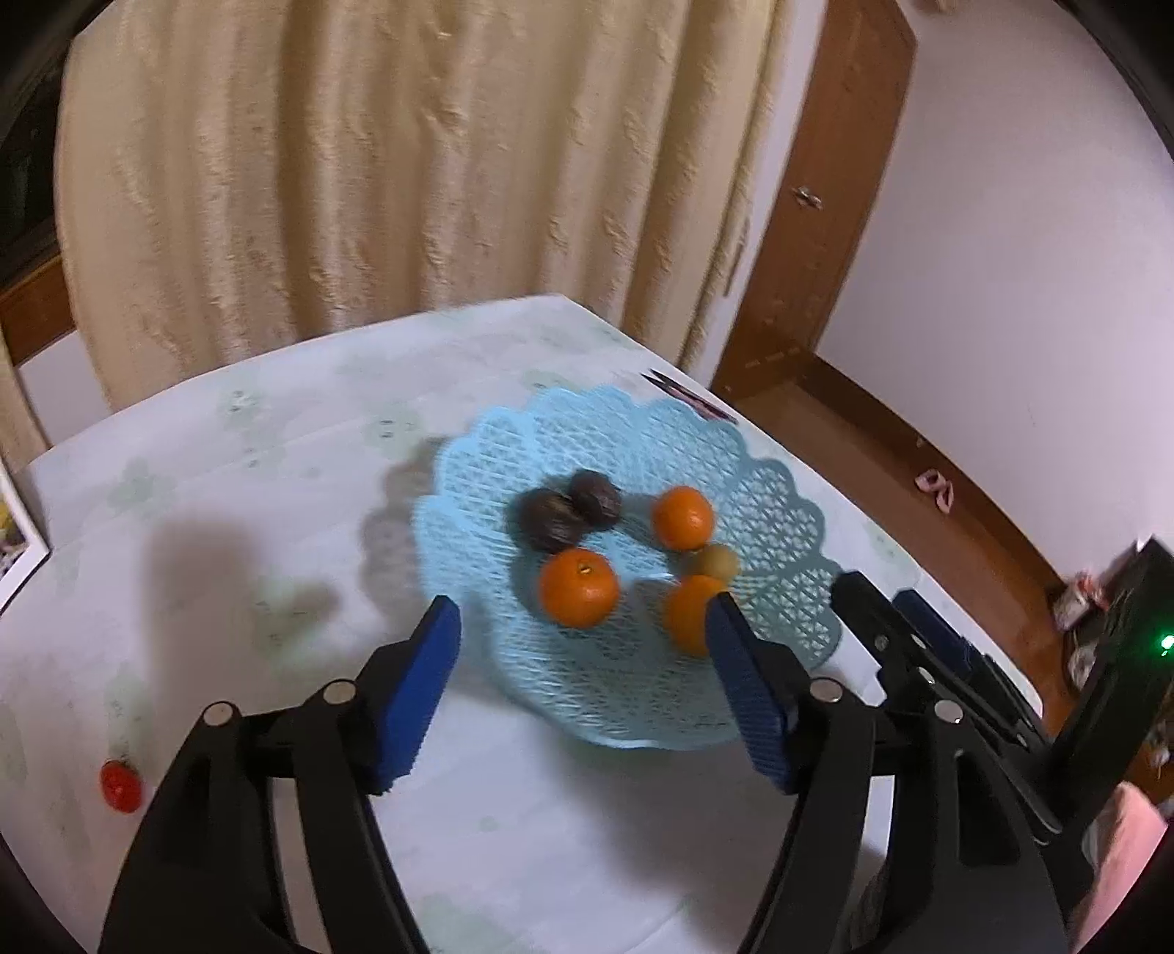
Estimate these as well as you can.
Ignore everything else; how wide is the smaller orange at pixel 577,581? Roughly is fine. 0.04 m
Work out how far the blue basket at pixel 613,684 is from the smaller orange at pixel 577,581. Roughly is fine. 0.05 m
